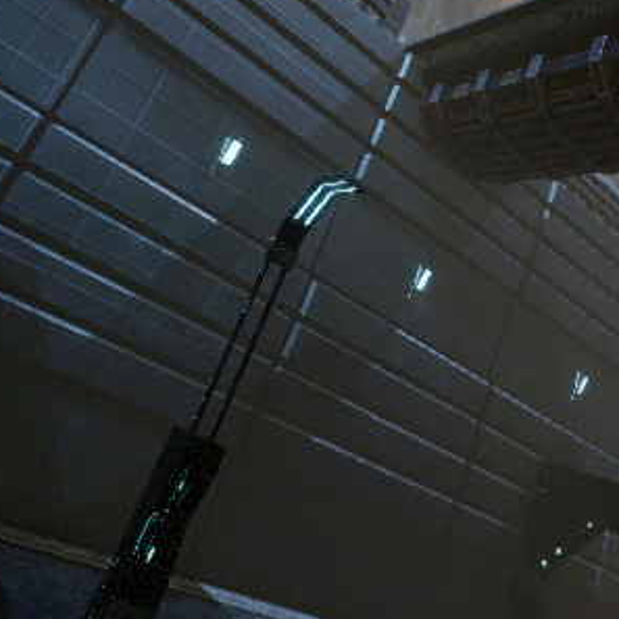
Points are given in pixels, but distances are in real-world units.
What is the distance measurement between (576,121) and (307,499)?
9.19 m

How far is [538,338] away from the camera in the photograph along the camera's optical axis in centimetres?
1837

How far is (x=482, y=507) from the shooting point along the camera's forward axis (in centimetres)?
1721

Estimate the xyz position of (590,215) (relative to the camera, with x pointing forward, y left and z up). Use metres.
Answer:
(19.10, -8.08, 2.80)

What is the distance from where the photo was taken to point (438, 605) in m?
16.8

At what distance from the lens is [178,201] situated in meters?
12.1

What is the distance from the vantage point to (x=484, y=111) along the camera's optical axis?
13.5m

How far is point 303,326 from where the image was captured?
13.9 m

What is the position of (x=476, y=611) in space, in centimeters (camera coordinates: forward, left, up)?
(1751, -394, -692)

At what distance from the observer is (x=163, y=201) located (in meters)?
12.0

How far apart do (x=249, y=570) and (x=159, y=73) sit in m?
9.58

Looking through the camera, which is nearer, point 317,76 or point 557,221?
point 317,76

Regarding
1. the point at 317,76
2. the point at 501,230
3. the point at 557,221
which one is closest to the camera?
the point at 317,76

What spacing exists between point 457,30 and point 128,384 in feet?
32.8

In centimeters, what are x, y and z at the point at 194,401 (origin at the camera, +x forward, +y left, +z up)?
(1267, 210, -156)

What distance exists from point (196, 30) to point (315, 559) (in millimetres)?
10844

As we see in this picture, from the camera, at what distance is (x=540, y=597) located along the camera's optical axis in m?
17.4

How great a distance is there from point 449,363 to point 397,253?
294 centimetres

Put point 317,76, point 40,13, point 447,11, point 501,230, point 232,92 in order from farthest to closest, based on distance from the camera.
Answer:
point 447,11 > point 501,230 > point 317,76 > point 232,92 > point 40,13

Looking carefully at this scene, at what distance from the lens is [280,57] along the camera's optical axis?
13.0 m

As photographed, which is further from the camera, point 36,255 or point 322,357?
point 322,357

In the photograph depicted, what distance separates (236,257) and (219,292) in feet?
2.46
